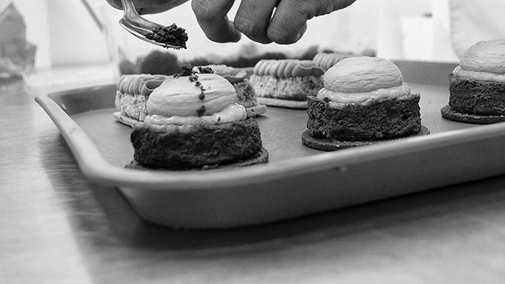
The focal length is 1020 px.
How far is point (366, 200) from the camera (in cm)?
47.8
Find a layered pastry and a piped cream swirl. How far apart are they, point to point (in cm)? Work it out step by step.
Layered pastry: at (195, 126), depth: about 51.8 cm
Piped cream swirl: at (194, 101), depth: about 53.6 cm
Offset in the image plane: about 1.2 cm
Depth offset = 53.6 - 51.8 = 1.8 cm
Straight-line distance = sqrt(offset in the image plane^2 + depth offset^2) = sqrt(1.2^2 + 1.8^2) = 2.2 cm
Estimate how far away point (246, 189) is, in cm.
44.3
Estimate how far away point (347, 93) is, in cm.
61.4
